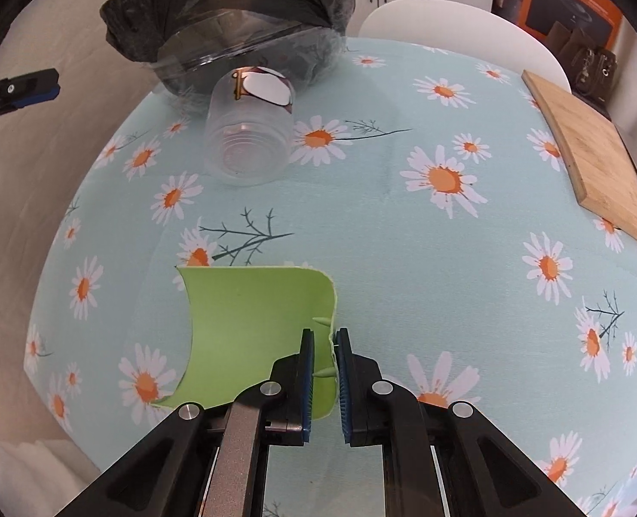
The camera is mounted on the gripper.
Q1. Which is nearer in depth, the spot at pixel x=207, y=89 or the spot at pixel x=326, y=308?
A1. The spot at pixel x=326, y=308.

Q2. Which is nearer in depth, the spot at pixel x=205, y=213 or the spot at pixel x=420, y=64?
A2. The spot at pixel x=205, y=213.

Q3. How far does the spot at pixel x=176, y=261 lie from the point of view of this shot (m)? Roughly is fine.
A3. 0.18 meters or so.

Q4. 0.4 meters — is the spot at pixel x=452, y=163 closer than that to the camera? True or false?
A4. true

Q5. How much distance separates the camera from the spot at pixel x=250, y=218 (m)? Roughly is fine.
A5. Estimated at 0.18 meters.

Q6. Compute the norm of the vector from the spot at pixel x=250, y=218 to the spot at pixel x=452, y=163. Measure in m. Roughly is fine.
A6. About 0.16 meters apart.

